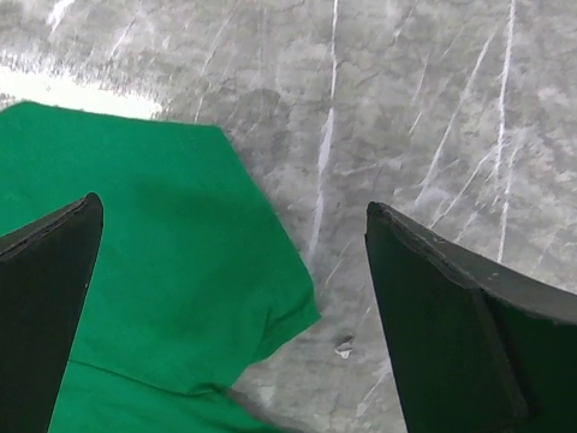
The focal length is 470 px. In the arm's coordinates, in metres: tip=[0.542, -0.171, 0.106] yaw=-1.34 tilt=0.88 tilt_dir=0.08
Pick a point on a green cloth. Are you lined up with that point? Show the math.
Green cloth: pixel (200, 289)
Spot straight below the gripper: (208, 187)
Offset right in the picture ≈ -0.003 m
Offset up in the picture ≈ -0.051 m
Picture right, in the arm's axes = (cos(yaw), sin(yaw)) = (cos(-1.34), sin(-1.34)) = (0.229, -0.973)
Picture up, in the arm's axes = (-sin(yaw), cos(yaw)) = (0.973, 0.229)
Move = offset right · picture right + offset up · picture up = -0.003 · (0.229, -0.973) + (-0.051) · (0.973, 0.229) = (-0.050, -0.009) m
Goal = tip + move = (0.542, -0.171) + (-0.050, -0.009) = (0.492, -0.180) m
Distance to move = √((-0.050)² + (-0.009)²) = 0.051 m
Lined up (within 0.02 m)? 0.051 ≥ 0.02, so no
